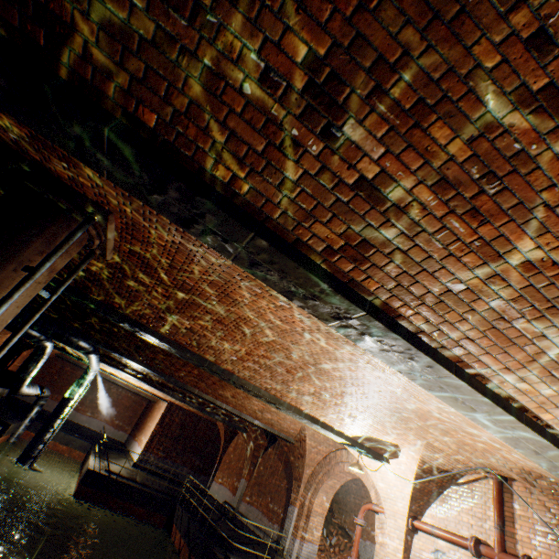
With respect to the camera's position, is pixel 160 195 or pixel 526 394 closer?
pixel 160 195

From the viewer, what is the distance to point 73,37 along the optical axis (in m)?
1.81

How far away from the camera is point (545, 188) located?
178 centimetres

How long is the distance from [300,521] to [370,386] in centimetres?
922

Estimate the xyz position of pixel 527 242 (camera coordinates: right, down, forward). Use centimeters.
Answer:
(171, -25, 205)

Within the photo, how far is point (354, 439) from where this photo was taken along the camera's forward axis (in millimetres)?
8006

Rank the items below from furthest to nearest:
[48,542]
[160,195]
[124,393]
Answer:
[124,393], [48,542], [160,195]

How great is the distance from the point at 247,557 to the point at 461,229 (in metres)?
14.3

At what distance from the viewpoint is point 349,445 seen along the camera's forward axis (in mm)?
8182

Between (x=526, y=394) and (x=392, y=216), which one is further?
(x=526, y=394)

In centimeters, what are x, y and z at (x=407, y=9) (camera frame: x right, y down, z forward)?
(60, -127, 139)

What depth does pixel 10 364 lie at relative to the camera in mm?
17644

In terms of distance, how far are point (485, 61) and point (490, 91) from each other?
0.15 m

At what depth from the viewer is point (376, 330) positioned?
2878 millimetres

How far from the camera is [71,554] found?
43.3 ft

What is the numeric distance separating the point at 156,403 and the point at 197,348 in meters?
19.6

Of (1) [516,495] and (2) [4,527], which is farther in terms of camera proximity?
(2) [4,527]

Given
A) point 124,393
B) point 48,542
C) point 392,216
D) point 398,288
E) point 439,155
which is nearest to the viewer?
point 439,155

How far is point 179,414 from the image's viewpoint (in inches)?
760

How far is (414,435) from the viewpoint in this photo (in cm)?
687

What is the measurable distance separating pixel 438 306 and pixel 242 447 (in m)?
18.9

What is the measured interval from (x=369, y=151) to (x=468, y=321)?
1839 mm

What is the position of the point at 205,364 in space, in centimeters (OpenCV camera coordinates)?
(-172, 196, 670)
